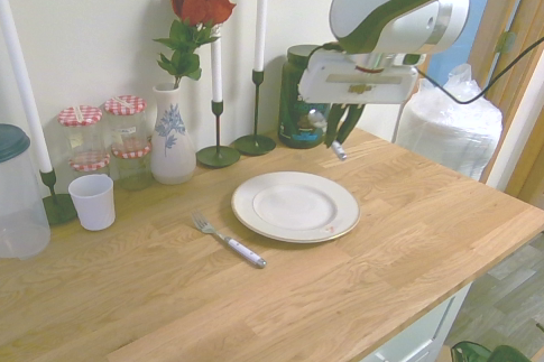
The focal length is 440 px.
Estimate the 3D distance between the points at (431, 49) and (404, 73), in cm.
14.5
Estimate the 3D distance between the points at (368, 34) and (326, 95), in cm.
20.4
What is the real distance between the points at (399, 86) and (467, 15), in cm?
19.6
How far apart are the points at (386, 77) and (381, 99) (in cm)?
3.8
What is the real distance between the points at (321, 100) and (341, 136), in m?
0.103
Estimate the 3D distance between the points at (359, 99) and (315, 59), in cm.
11.3
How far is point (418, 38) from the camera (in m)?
0.558
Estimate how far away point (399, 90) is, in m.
0.754
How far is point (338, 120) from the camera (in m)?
0.784
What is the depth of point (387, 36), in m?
0.542
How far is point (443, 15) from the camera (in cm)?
54.6
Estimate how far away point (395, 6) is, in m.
0.482
